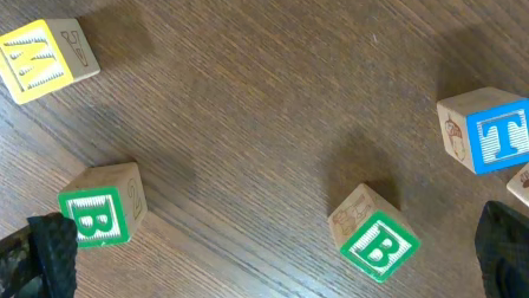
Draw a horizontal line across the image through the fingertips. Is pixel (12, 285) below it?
Yes
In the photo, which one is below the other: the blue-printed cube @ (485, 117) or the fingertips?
The fingertips
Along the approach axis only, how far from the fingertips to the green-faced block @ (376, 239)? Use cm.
Roughly 6.7 centimetres
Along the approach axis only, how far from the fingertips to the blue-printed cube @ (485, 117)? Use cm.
Roughly 8.2 centimetres
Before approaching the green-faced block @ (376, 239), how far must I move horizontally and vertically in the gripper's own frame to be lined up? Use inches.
Right: 2.2 inches; down: 2.9 inches
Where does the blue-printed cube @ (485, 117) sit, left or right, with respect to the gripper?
Right
